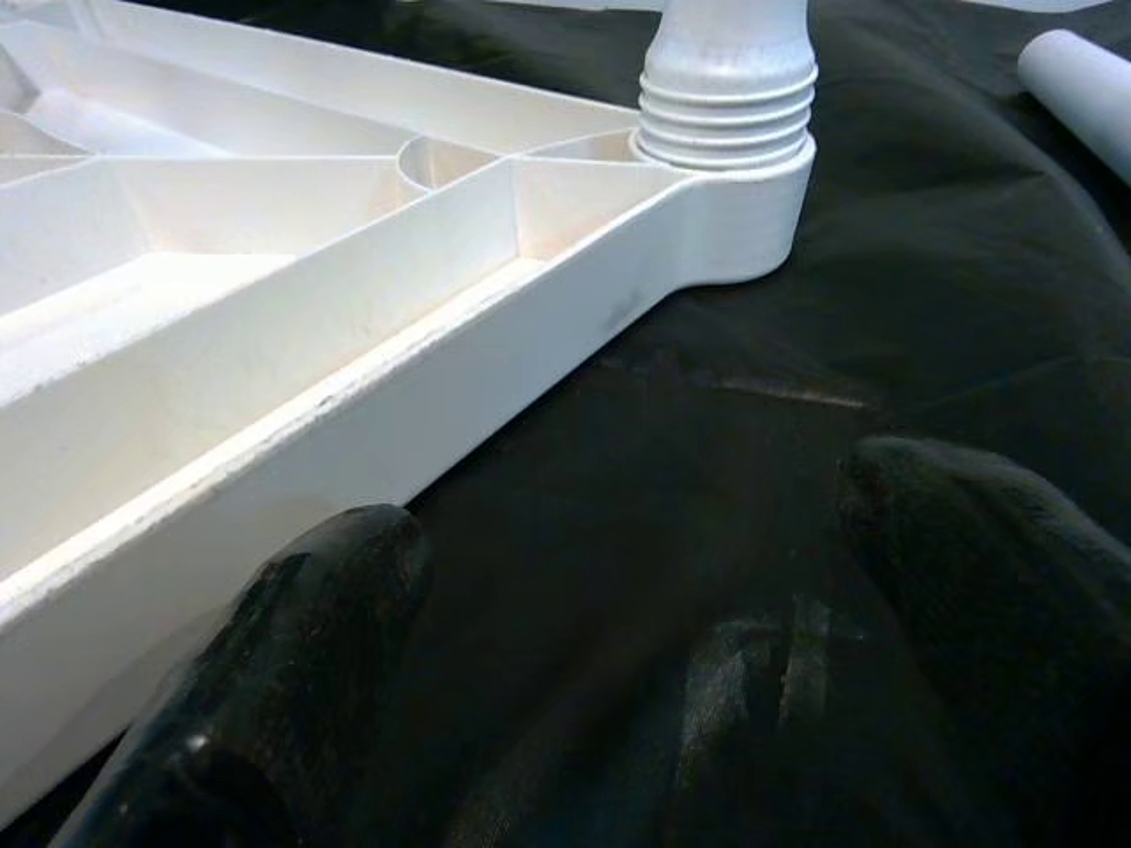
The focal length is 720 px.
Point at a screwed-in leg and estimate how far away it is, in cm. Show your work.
Position in the image: (723, 80)
Edge pixels: (640, 85), (813, 85)
Size in the image = 813 - 640 = 173 px
Physical size ≈ 4.6 cm
Depth = focal length × physical size / size in the image = 720 × 4.6 / 173 = 19.1 cm
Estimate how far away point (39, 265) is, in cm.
21.3
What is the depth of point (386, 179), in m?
0.212
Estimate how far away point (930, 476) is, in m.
0.084
